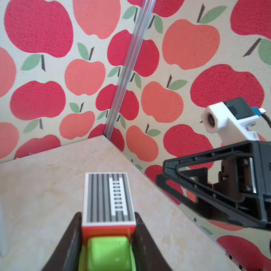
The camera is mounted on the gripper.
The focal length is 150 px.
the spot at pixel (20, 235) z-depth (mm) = 323
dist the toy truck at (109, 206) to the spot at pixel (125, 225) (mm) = 12
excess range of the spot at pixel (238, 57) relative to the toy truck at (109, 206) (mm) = 407
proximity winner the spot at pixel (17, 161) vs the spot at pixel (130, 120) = spot at pixel (17, 161)
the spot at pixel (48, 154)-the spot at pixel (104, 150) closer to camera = spot at pixel (48, 154)
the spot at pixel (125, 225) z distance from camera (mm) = 76
